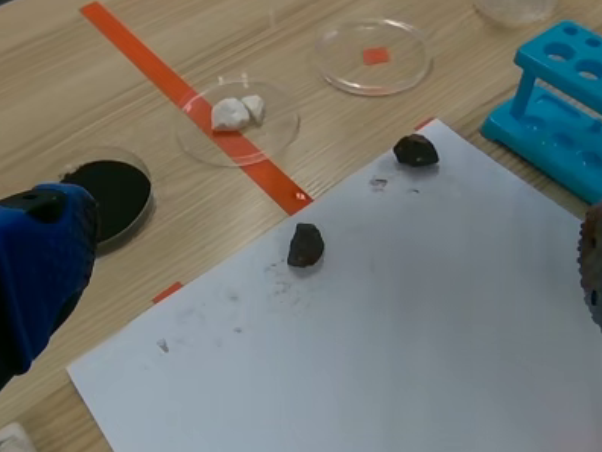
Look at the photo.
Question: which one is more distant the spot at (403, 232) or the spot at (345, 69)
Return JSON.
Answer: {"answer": "spot at (345, 69)"}

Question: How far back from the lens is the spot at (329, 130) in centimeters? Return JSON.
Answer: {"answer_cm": 44}

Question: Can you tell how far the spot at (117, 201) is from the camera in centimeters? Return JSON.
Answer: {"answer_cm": 40}

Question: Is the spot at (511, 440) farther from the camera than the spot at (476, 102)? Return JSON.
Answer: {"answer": false}

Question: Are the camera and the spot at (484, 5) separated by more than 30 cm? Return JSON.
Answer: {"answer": true}

